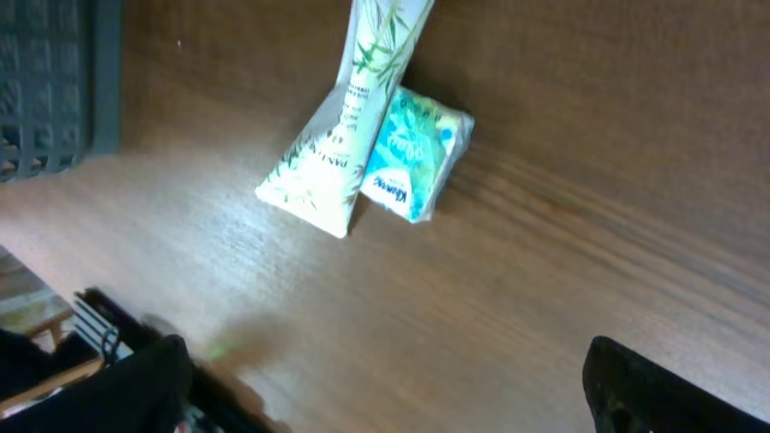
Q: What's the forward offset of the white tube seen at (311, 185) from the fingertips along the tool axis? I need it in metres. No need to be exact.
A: About 0.19 metres.
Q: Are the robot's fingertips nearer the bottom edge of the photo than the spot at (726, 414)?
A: No.
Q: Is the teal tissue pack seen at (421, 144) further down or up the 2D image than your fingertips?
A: Up.
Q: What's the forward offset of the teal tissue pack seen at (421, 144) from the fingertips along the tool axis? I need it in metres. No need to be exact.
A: About 0.16 metres.
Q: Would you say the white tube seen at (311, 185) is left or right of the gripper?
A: Left.
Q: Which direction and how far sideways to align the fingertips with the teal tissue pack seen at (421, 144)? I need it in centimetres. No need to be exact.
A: 2 centimetres to the right.
